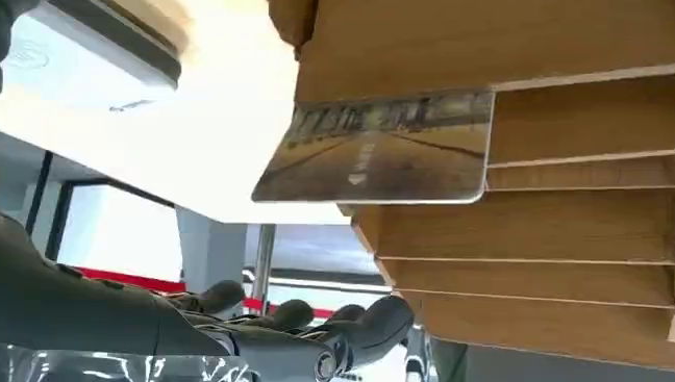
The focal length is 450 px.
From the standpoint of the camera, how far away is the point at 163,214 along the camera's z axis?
3711mm

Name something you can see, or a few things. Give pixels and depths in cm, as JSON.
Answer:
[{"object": "rack", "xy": [566, 243], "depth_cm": 16.6}, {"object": "brownish card", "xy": [379, 149], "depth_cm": 11.2}]

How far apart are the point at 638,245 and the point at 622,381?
174 mm

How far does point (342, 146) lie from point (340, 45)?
3.6 centimetres

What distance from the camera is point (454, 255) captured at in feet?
0.589

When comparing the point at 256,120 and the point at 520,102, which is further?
the point at 256,120

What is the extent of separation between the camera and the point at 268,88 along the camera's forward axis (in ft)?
0.983

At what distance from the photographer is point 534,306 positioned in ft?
0.677

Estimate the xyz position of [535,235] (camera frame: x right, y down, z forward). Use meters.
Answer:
(0.072, 0.017, 0.170)

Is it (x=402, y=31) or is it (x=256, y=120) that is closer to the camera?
(x=402, y=31)

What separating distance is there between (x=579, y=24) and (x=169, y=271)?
12.916 ft

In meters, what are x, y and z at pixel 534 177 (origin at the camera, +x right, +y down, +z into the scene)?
(0.063, -0.004, 0.149)

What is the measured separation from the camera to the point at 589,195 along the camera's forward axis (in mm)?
167

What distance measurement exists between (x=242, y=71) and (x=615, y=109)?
0.691 ft

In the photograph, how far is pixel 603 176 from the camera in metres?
0.143

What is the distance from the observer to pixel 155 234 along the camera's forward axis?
11.907 feet

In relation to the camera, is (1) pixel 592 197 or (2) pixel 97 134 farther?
(2) pixel 97 134

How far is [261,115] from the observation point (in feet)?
1.114
